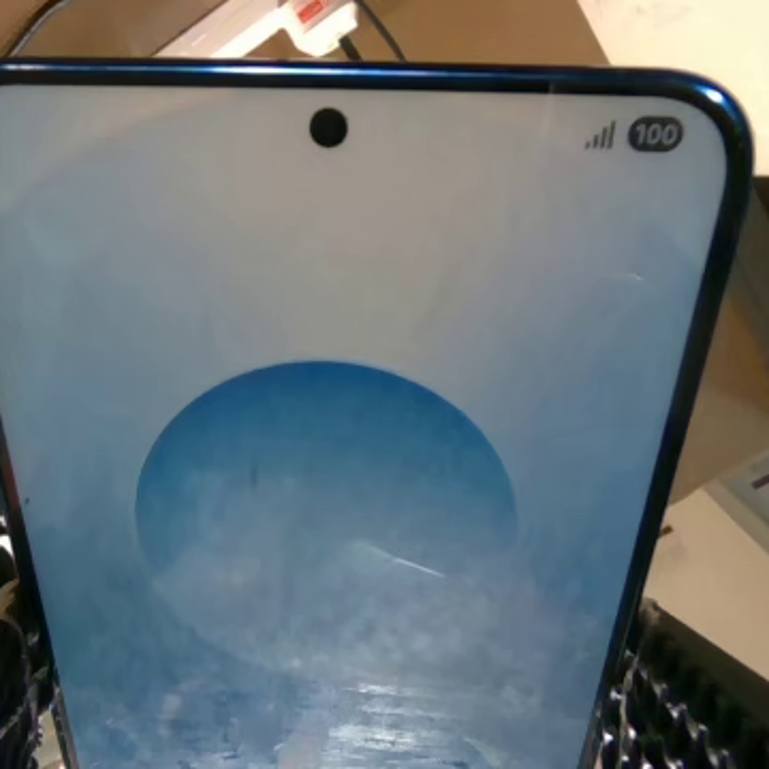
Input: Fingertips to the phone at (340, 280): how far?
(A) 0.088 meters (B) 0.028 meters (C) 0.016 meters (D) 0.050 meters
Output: (D) 0.050 meters
